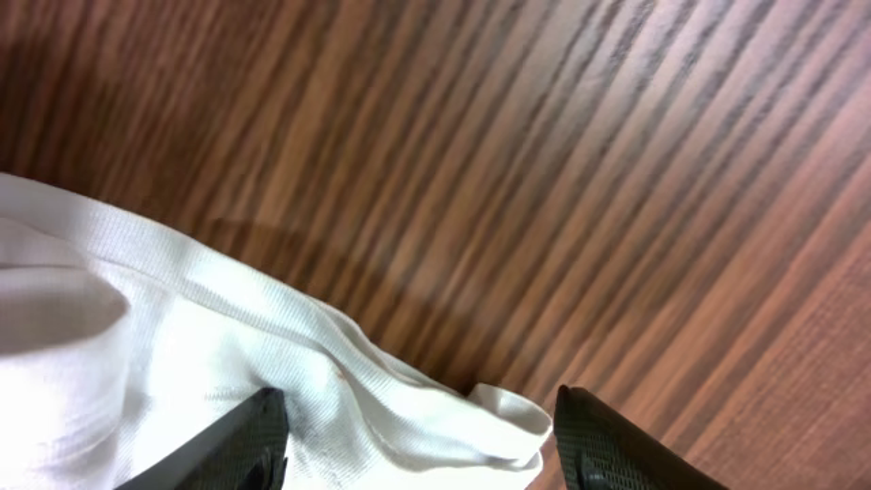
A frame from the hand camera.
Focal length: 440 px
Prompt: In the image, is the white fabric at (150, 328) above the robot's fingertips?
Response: yes

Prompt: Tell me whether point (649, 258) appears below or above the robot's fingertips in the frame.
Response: above

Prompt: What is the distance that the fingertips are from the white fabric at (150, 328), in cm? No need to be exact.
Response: 6

